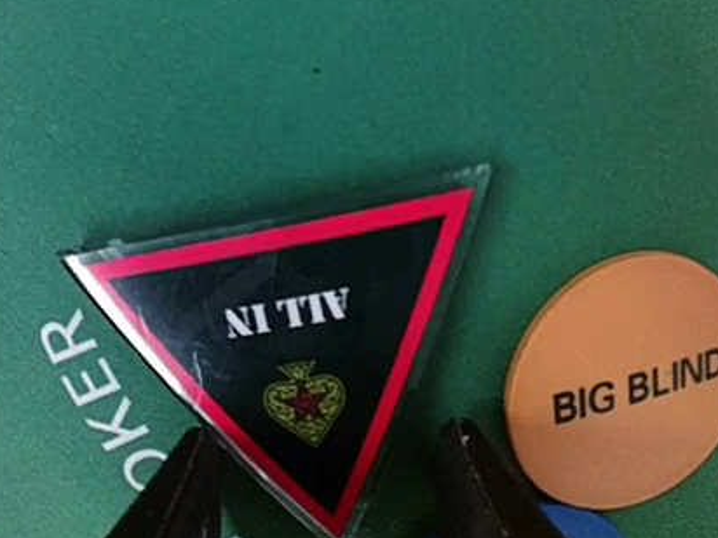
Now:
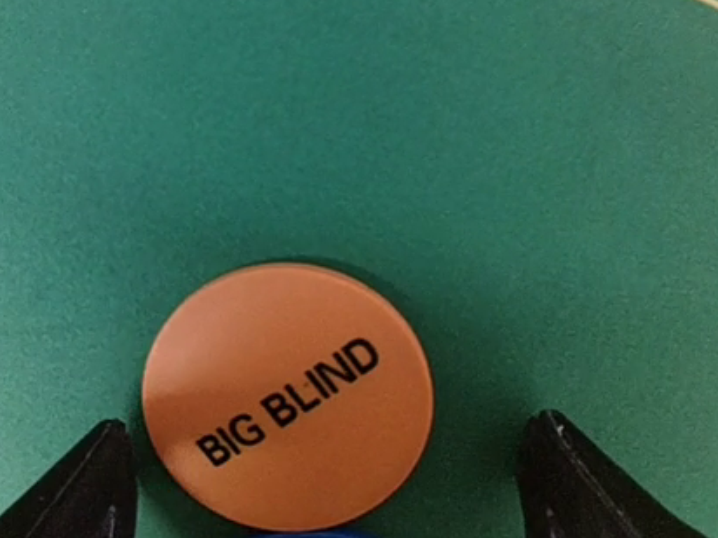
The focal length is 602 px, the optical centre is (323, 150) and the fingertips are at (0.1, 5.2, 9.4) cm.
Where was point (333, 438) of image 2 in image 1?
[659, 427]
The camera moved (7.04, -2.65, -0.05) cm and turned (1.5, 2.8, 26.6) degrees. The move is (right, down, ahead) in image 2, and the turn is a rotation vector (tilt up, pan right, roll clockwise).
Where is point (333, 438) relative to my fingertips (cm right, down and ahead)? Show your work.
Same point in image 1: (659, 427)
Lens distortion: too large to triangulate
Depth ~ 9.1 cm
Right of the camera ~ 0.2 cm
Down from the camera ~ 4.7 cm
Offset = (right, down, depth) - fingertips = (0.2, 4.7, 9.1) - (0.1, 5.2, 9.4) = (0.1, -0.5, -0.3) cm
If I closed now, would that point be between the fingertips? yes
